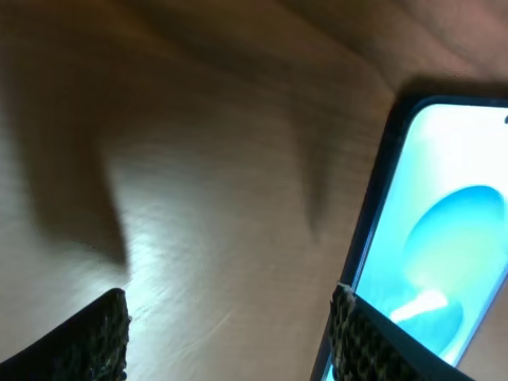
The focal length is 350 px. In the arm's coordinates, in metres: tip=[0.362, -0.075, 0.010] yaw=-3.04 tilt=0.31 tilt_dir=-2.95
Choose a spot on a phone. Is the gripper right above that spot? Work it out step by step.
Phone: pixel (471, 164)
Where the gripper would land: (215, 271)
Error right in the picture ≈ 0.081 m
Error up in the picture ≈ 0.033 m
Picture right, in the arm's axes = (cos(yaw), sin(yaw)) = (cos(-3.04), sin(-3.04)) = (-0.995, -0.101)
Picture up, in the arm's axes = (-sin(yaw), cos(yaw)) = (0.101, -0.995)
Move = error right × picture right + error up × picture up = 0.081 × (-0.995, -0.101) + 0.033 × (0.101, -0.995) = (-0.077, -0.041) m
Target = tip + move = (0.362, -0.075) + (-0.077, -0.041) = (0.285, -0.116) m
Length of the move = √((-0.077)² + (-0.041)²) = 0.087 m
Lined up (within 0.02 m)? 0.087 ≥ 0.02, so no
